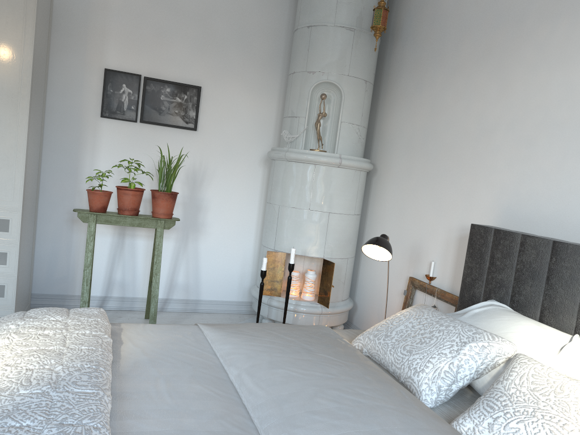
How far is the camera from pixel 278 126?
402 centimetres

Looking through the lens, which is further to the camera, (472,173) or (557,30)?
(472,173)

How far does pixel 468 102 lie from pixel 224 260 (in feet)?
7.16

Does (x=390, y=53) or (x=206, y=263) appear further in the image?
(x=206, y=263)

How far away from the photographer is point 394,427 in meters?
1.19

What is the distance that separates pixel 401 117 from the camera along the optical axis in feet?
11.4

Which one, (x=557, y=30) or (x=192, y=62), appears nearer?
(x=557, y=30)

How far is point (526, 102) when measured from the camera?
242cm

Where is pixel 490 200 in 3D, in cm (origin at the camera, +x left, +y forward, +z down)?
(-103, 259, -14)

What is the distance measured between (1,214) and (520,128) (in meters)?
2.79

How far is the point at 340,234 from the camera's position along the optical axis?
348 cm

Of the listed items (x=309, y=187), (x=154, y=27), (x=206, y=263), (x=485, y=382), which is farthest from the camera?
(x=206, y=263)

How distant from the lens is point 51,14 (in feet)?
10.8

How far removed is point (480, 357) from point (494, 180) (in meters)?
1.28

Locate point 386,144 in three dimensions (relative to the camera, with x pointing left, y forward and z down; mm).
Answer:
(-702, 3651, -600)

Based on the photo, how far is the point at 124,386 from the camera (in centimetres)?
134

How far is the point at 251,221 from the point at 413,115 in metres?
1.51

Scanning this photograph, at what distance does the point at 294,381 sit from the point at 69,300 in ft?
9.23

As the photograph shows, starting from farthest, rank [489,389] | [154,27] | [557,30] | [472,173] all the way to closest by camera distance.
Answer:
[154,27] > [472,173] > [557,30] > [489,389]

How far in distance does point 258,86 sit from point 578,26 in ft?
7.60

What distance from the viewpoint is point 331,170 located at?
11.1 ft

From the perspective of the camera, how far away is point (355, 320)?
3.87m

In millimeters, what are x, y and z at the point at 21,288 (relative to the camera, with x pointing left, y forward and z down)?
(1659, 3100, 382)
